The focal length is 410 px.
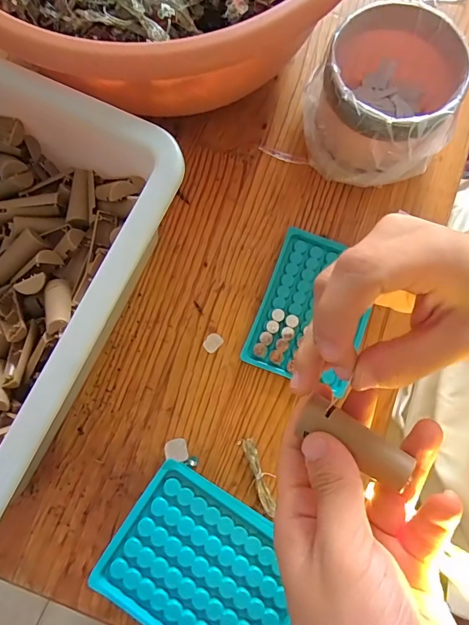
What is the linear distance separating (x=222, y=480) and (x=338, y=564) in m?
0.22

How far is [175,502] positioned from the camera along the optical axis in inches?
11.66

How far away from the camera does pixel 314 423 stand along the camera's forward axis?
180mm

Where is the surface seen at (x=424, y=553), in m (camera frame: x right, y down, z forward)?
(0.077, 0.097, 0.167)

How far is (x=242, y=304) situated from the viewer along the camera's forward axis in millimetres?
374

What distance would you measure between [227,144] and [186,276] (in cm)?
14.2

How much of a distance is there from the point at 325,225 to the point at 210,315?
140 millimetres

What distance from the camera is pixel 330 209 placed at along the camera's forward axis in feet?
1.28

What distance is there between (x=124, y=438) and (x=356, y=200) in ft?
1.00

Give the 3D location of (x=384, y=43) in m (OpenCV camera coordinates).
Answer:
(0.138, -0.249, 0.370)

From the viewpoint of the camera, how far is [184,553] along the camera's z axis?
0.948 feet

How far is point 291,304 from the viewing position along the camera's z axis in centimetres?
37.0

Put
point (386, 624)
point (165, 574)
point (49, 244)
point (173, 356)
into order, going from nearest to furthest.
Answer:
point (386, 624), point (165, 574), point (49, 244), point (173, 356)

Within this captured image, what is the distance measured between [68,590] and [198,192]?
358mm

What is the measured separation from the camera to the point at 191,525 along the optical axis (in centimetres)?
29.3

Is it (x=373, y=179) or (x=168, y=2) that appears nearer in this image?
(x=168, y=2)

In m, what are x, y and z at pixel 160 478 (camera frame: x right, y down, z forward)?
(-0.053, 0.120, 0.299)

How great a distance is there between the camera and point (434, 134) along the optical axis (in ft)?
1.08

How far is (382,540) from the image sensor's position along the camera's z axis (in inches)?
6.94

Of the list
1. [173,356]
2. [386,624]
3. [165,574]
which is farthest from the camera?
[173,356]

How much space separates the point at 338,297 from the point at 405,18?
337 mm
